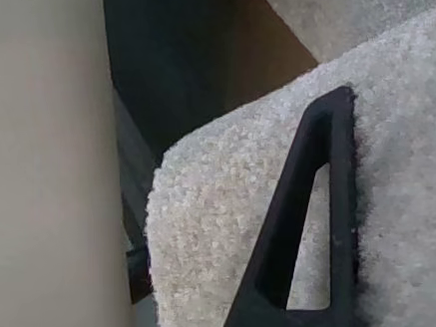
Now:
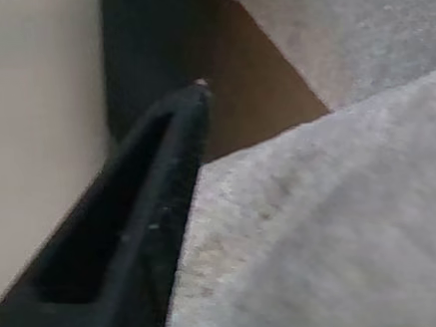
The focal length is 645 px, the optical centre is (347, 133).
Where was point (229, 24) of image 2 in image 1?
[246, 10]
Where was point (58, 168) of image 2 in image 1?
[65, 154]
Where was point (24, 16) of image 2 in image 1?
out of view
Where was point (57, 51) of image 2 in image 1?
[58, 30]
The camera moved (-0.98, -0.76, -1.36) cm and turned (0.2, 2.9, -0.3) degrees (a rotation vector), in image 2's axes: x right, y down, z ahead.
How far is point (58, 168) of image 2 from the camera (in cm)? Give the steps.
Match in image 1: (65, 154)
Lens distortion: small
With the camera's turn undone = (65, 154) rotated by (-0.2, -2.9, 0.3) degrees = (25, 155)
Disparity in x = 25 - 58 = -33 px
Pixels from centre = 25 - 347 = -322 px
Depth = (focal length × move right - pixels from centre × move ahead) / disparity = (645 × (-0.98) - (-322) × (-1.36)) / (-33) = (-632.1 - 437.92) / (-33) = -1070.02 / (-33) = 32.4 cm
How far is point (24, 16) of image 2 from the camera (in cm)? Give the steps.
Match in image 1: out of view, so can't triangulate
Estimated depth ≈ 25.5 cm
